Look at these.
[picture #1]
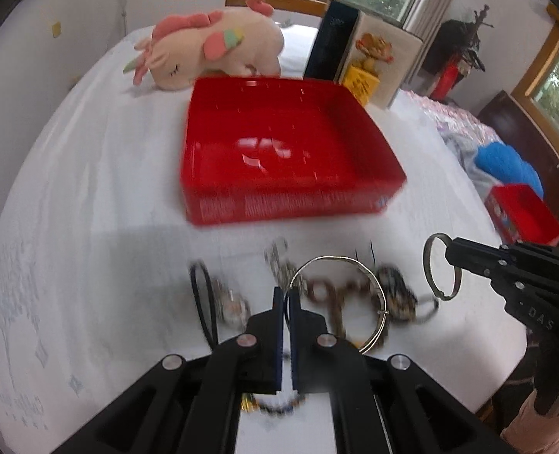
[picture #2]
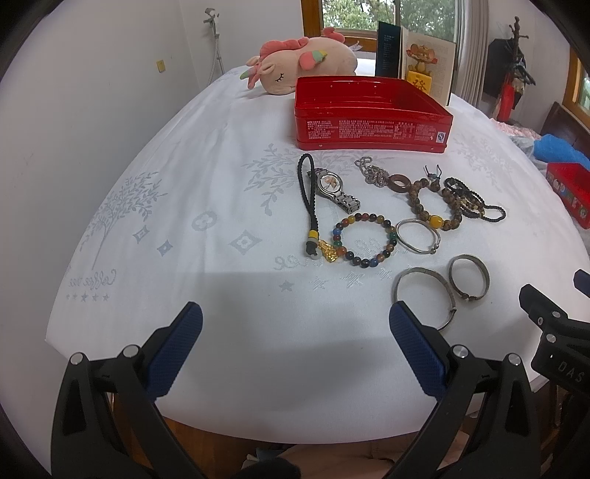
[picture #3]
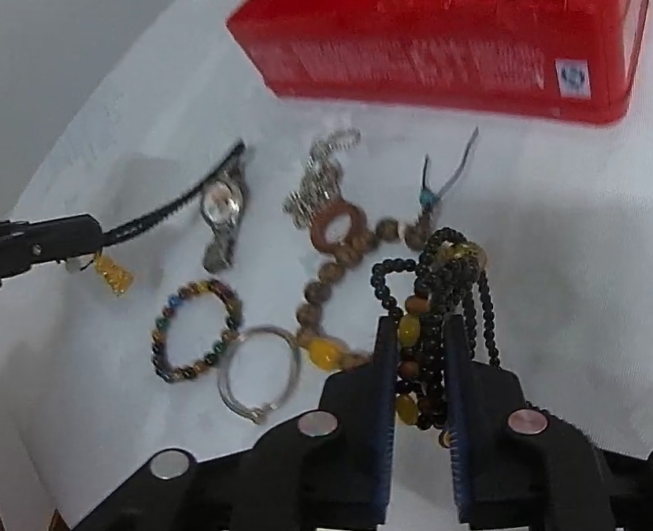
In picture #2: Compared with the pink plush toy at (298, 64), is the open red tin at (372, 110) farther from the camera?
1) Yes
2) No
2)
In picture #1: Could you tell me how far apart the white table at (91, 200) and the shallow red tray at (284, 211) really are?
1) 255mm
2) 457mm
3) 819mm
1)
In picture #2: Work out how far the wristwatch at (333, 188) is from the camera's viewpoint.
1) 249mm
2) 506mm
1)
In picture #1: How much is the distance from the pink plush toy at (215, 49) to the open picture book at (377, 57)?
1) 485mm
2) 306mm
2)
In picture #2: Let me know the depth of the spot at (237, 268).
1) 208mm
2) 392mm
1)
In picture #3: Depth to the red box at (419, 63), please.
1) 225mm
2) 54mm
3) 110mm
1)
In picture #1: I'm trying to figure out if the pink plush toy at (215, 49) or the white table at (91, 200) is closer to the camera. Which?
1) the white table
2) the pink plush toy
1)
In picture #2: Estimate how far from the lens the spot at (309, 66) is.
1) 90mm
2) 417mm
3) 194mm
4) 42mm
2)
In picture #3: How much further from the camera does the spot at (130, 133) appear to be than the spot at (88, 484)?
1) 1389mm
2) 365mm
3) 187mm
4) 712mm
3)
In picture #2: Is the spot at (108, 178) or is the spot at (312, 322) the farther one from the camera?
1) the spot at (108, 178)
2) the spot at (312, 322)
1)
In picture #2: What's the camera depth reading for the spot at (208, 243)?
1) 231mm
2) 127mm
1)
